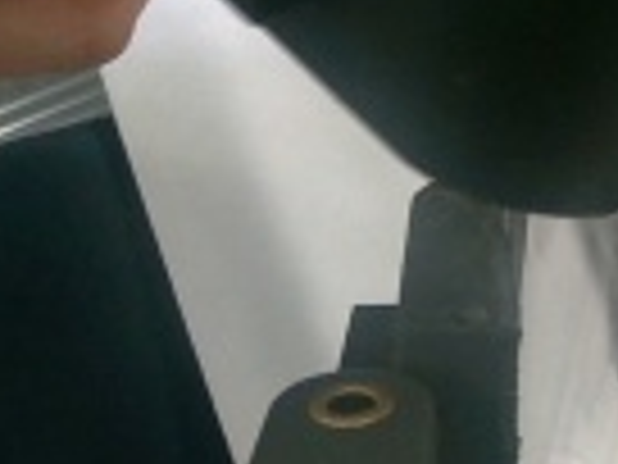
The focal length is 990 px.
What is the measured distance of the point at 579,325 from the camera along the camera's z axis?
86mm

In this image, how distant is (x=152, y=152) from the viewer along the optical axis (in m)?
0.281

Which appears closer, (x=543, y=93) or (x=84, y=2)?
(x=543, y=93)

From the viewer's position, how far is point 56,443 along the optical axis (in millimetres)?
290

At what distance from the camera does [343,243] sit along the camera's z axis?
0.243 m

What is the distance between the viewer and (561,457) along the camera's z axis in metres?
0.097

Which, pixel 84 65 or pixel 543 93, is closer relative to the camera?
pixel 543 93

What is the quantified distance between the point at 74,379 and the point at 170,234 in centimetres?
6.7

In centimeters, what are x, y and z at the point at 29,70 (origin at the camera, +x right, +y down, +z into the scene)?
(-3.9, -2.3, 15.5)

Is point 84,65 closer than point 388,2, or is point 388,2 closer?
point 388,2

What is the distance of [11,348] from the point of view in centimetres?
31.3

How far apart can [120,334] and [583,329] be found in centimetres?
23.5

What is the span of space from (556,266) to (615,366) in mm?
13

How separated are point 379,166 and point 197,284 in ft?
0.178

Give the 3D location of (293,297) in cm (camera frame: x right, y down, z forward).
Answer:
(-0.3, 1.6, 23.8)

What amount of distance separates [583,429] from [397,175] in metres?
0.162

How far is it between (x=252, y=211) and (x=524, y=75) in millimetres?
206

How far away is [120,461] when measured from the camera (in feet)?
0.925

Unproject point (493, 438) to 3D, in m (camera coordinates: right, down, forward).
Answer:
(0.015, 0.016, 0.077)

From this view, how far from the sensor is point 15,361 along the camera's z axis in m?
0.309

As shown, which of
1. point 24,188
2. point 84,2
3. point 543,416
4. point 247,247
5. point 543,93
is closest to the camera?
point 543,93

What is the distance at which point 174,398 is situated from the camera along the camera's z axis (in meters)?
0.290

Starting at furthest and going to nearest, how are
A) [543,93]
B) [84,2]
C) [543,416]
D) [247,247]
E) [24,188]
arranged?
[24,188] > [247,247] > [84,2] > [543,416] > [543,93]
